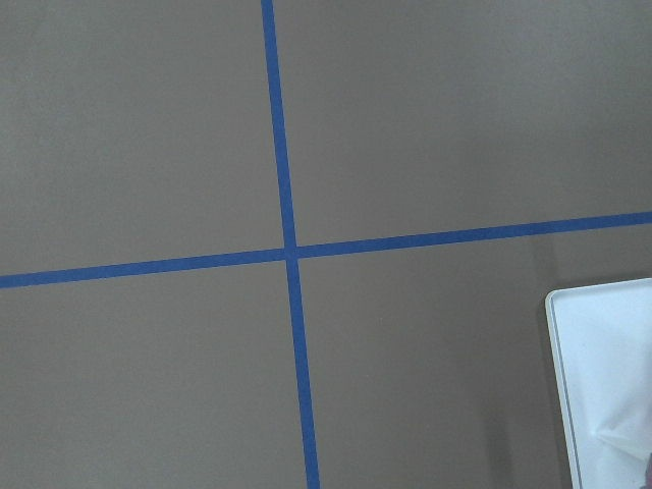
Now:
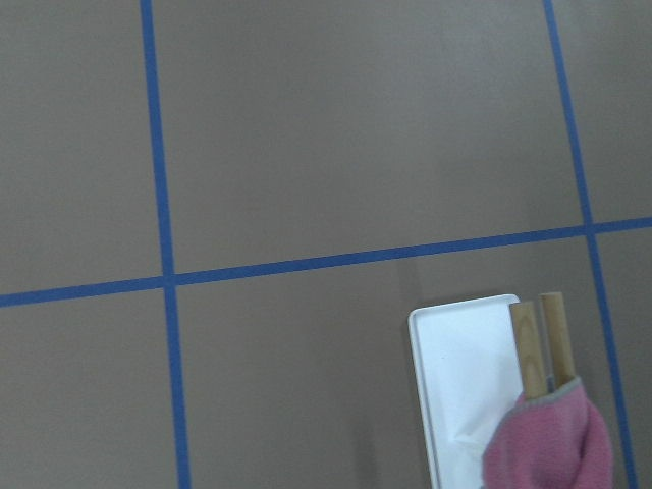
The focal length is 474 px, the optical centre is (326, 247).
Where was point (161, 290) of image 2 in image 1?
[283, 263]
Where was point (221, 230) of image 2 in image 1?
[344, 202]
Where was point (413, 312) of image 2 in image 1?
[549, 294]
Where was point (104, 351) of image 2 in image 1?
[227, 324]
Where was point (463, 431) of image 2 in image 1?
[605, 424]
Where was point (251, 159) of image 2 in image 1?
[374, 127]
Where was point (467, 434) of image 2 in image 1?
[610, 428]
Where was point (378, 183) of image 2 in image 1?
[511, 153]
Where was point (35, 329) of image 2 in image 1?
[160, 299]
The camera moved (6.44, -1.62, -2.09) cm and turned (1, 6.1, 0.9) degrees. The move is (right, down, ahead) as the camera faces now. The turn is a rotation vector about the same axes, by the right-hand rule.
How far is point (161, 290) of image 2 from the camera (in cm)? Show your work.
In image 1: (283, 263)
Lens distortion: small
Without the rotation = (283, 263) rotated by (-1, -6.1, -0.9) degrees = (232, 273)
Parallax in x = 232 - 161 = 71 px
Pixels from centre = 232 - 326 = -94 px
Depth = (focal length * move right - pixels from centre * move ahead) / parallax = (474 * 6.44 - (-94) * (-2.09)) / 71 = (3052.56 - 196.46) / 71 = 2856.1 / 71 = 40.2 cm
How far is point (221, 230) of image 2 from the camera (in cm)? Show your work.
In image 1: (344, 202)
Lens distortion: small
Without the rotation = (344, 202) rotated by (-1, -6.1, -0.9) degrees = (293, 210)
Parallax in x = 293 - 221 = 72 px
Pixels from centre = 293 - 326 = -33 px
Depth = (focal length * move right - pixels from centre * move ahead) / parallax = (474 * 6.44 - (-33) * (-2.09)) / 72 = (3052.56 - 68.97) / 72 = 2983.59 / 72 = 41.4 cm
